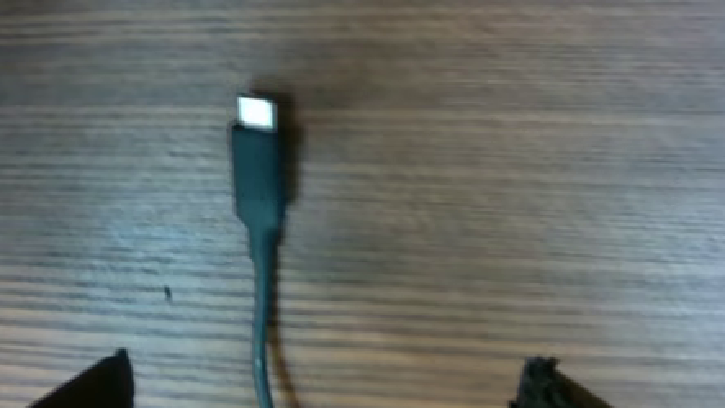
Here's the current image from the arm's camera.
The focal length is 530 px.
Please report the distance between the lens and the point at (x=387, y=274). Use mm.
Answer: 131 mm.
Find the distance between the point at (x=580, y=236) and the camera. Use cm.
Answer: 12.2 cm.
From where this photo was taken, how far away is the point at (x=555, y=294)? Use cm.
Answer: 13.0 cm.
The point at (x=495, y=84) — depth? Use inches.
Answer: 4.2 in.
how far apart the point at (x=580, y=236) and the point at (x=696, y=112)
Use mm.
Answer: 34 mm.
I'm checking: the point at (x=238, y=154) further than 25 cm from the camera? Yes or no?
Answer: No.
